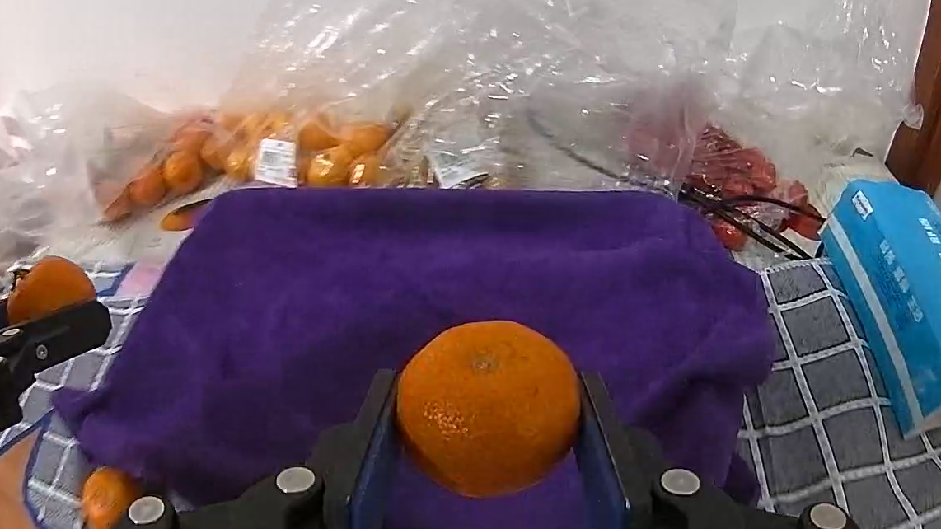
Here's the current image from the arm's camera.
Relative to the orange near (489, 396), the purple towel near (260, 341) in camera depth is farther.
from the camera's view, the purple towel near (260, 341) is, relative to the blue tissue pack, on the left.
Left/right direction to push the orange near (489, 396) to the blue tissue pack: right.
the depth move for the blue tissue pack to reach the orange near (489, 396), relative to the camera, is closer
